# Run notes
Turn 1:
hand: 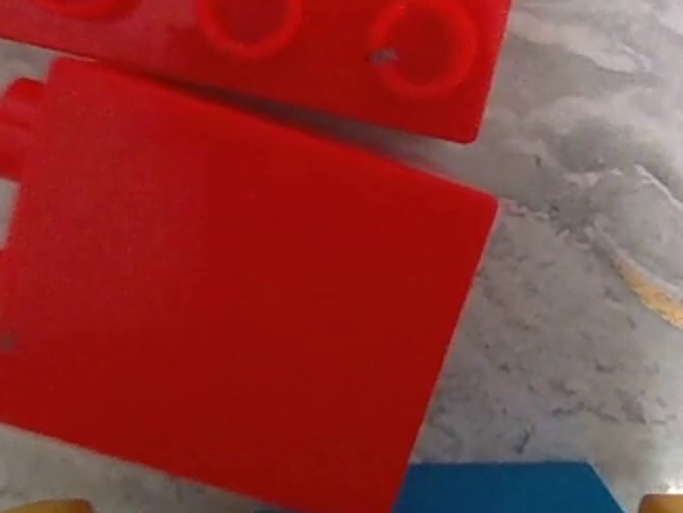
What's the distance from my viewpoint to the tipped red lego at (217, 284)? 0.069 metres
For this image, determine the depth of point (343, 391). 0.072 metres
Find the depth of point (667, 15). 0.096 metres
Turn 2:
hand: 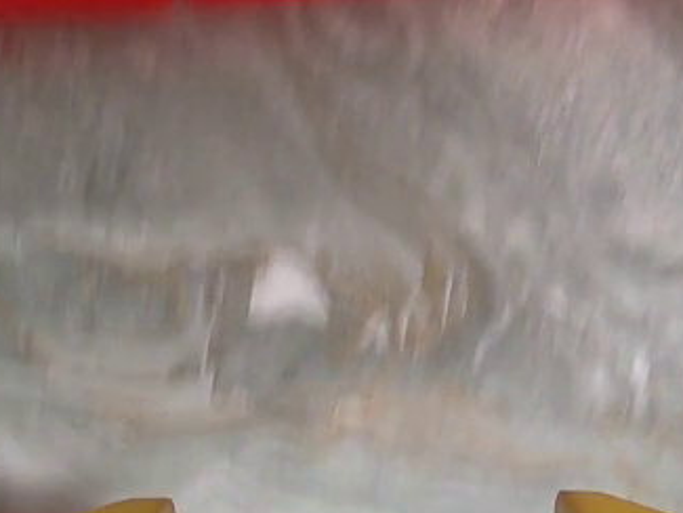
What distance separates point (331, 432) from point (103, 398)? 0.061 metres
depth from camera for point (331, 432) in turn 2 0.225 metres
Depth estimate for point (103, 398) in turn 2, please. 0.217 metres
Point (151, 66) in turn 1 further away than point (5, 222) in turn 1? No
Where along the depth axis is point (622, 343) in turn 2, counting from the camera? 0.239 metres
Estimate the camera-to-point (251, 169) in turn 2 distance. 0.227 metres
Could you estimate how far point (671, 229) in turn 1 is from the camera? 0.101 metres
